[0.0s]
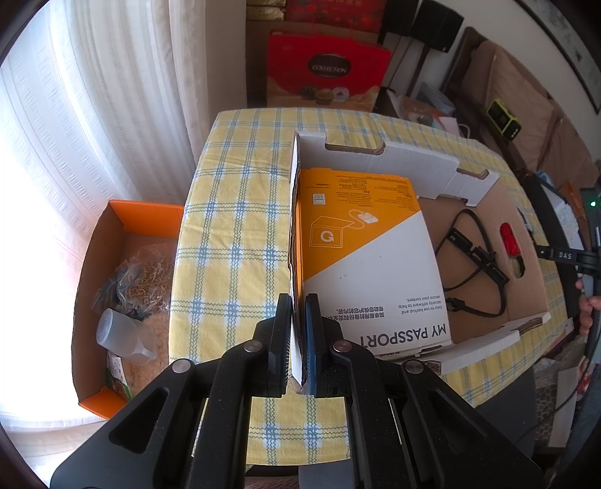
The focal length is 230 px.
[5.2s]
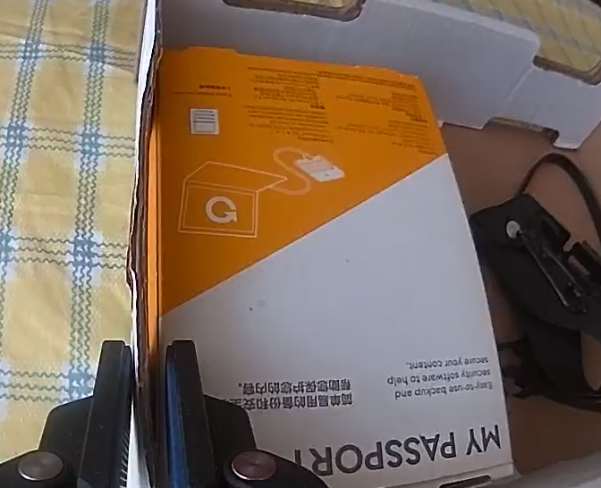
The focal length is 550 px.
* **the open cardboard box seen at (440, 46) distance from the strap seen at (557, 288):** 109 mm
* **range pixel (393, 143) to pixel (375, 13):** 54 mm
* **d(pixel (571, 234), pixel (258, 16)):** 189 mm
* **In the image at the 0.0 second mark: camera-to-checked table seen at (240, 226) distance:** 203 mm
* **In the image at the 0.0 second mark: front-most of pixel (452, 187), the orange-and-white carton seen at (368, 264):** The orange-and-white carton seen at (368, 264)
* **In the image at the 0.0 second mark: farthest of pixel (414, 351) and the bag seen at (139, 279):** The bag seen at (139, 279)
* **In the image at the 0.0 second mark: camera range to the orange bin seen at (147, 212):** 278 mm
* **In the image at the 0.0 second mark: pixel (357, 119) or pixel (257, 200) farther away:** Pixel (357, 119)
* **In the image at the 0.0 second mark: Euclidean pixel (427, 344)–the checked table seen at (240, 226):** 176 mm
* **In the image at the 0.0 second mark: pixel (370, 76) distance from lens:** 507 mm
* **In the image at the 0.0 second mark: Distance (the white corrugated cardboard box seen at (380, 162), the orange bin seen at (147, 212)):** 303 mm
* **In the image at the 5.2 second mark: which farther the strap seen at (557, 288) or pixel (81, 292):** The strap seen at (557, 288)
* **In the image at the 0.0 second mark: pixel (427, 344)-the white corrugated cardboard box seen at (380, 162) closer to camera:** Pixel (427, 344)
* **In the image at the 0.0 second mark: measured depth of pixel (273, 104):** 580 mm
